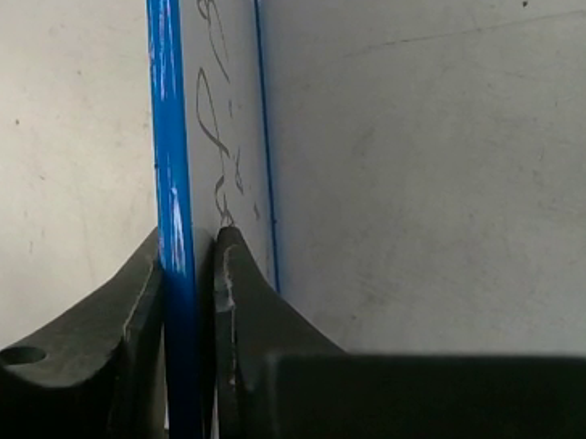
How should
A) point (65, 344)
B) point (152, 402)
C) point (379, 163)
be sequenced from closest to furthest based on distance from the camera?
point (65, 344) → point (152, 402) → point (379, 163)

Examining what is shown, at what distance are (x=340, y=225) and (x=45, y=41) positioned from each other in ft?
1.056

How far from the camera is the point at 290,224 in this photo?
1.033ft

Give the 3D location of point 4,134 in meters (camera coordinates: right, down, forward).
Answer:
(-0.256, -0.075, 0.531)

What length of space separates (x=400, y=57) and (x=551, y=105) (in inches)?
2.63

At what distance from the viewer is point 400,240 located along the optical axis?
0.275 metres

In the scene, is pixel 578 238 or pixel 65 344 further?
pixel 578 238

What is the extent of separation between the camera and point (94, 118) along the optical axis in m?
0.431

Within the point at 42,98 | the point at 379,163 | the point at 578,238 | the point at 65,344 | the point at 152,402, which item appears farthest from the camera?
the point at 42,98

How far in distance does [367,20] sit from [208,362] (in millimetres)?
210

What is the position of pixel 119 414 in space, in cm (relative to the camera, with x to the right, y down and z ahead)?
(-1.9, 2.1, 6.8)

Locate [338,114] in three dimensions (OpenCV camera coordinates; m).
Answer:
(0.021, -0.049, 0.294)

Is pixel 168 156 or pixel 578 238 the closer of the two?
pixel 168 156

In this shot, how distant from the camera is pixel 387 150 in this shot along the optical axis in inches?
10.94

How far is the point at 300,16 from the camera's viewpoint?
0.308 metres

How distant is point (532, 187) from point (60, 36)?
372 millimetres

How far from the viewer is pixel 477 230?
0.253m

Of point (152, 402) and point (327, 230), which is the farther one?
point (327, 230)

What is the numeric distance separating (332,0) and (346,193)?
0.300 feet

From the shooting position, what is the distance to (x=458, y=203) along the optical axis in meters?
0.258

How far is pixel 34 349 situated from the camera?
0.076 metres

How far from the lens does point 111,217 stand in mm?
419

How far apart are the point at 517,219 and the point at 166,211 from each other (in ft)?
0.552
